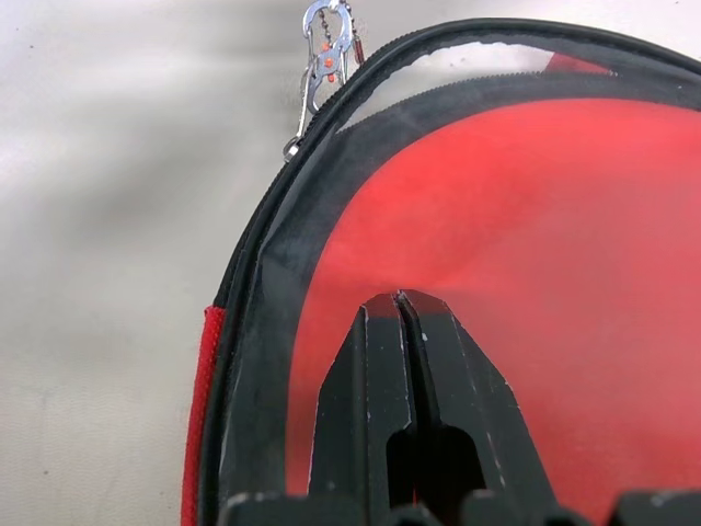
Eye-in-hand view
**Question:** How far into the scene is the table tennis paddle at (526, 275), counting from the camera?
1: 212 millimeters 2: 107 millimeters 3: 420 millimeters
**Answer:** 2

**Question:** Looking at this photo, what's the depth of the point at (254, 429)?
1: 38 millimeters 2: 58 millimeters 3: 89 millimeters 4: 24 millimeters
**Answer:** 3

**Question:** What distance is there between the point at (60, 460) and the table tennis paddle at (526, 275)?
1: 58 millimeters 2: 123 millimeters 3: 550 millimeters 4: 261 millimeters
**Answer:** 2

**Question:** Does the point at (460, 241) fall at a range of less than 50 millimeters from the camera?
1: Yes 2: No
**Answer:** 2

